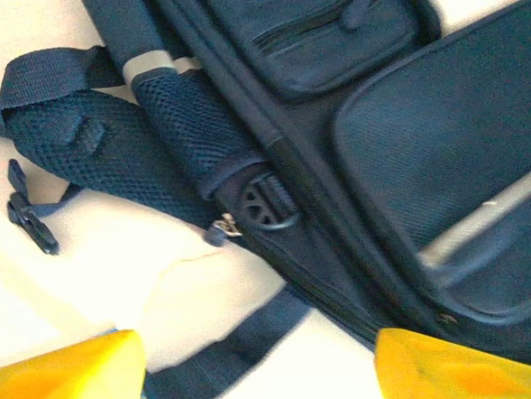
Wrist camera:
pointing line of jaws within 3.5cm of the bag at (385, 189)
nope
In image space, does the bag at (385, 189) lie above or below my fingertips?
above
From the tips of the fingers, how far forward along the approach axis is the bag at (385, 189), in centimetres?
10.8cm
